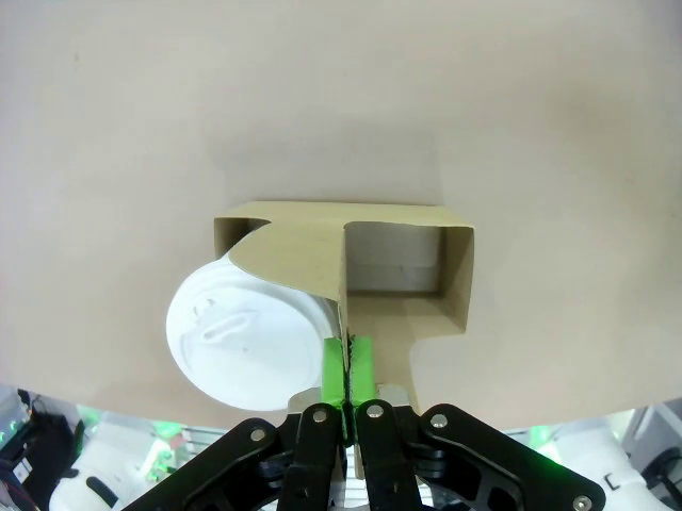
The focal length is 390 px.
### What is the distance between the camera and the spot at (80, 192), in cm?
34.4

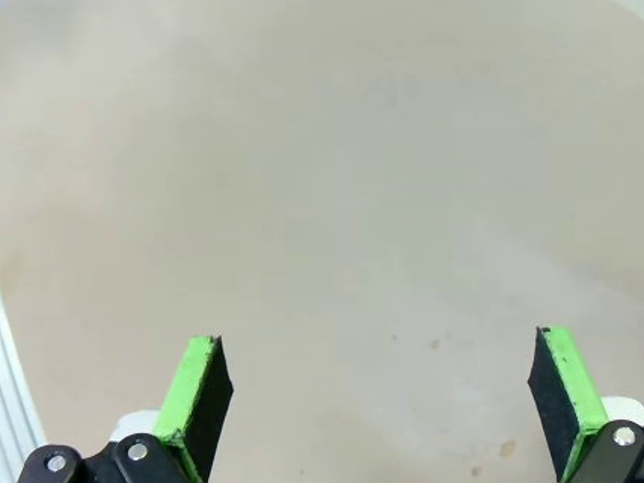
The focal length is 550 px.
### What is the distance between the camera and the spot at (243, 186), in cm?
43.6

